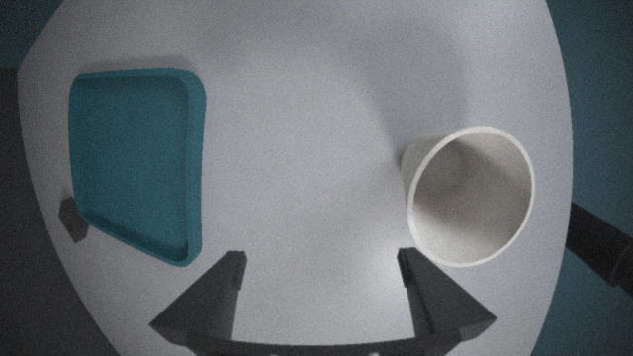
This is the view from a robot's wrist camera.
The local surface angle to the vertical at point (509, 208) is 8 deg.
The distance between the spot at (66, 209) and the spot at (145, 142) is 0.249 metres.
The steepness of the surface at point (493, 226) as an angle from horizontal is 82 deg.
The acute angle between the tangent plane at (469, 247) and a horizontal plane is 82 deg.
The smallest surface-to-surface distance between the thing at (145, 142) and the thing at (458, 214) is 0.193 metres.
